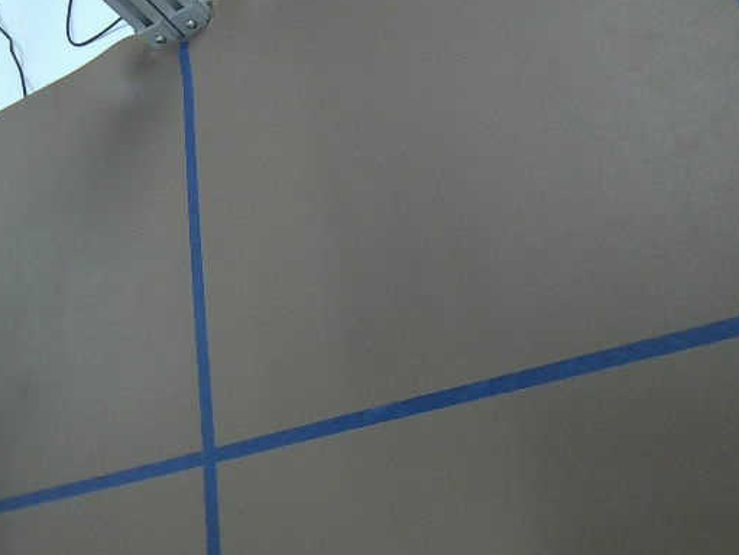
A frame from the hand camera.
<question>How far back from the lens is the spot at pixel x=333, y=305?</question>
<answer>44.3 centimeters</answer>
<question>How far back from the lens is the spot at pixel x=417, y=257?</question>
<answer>42.9 centimeters</answer>
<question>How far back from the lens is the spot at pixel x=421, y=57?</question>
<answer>48.0 centimeters</answer>
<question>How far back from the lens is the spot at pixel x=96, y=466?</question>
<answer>48.1 centimeters</answer>
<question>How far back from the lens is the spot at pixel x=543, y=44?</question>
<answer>44.2 centimeters</answer>
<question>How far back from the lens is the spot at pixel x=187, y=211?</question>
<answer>52.5 centimeters</answer>
